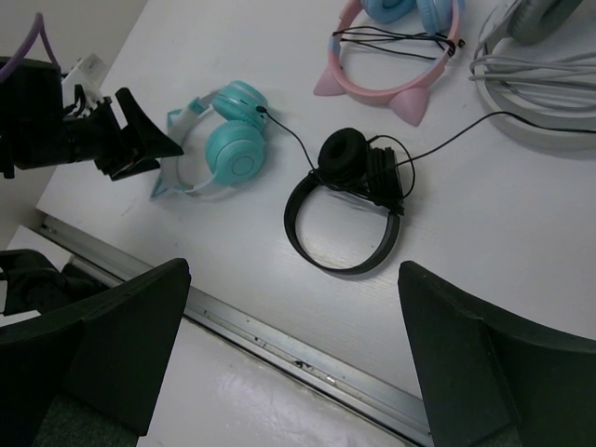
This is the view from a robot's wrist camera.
Q: Which is nearer to the fingertips of the gripper, the small black headphones at (x=355, y=168) or the teal headphones at (x=235, y=148)? Reply in plain English.
A: Given the small black headphones at (x=355, y=168) and the teal headphones at (x=235, y=148), the closer one to the gripper is the small black headphones.
Q: Would a move to the left bring the gripper in line with the pink headphones at (x=406, y=100)? Return a boolean.
A: false
Q: If we only count the gripper's forward direction, how far is the pink headphones at (x=406, y=100) from the fingertips? (Unit: inches) Reply in plain English.
A: Only counting the approach direction, the pink headphones at (x=406, y=100) is forward of the fingertip plane by 13 inches.
